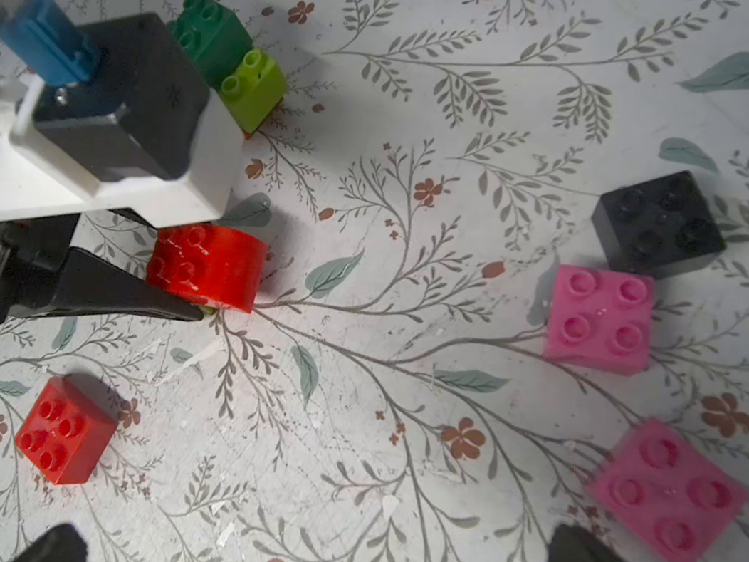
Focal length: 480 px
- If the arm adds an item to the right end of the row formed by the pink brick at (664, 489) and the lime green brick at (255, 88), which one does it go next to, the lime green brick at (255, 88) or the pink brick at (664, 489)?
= the pink brick
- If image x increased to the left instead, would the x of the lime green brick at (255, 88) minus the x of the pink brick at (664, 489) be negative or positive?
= positive
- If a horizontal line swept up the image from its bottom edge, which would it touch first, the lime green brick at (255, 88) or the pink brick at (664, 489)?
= the pink brick
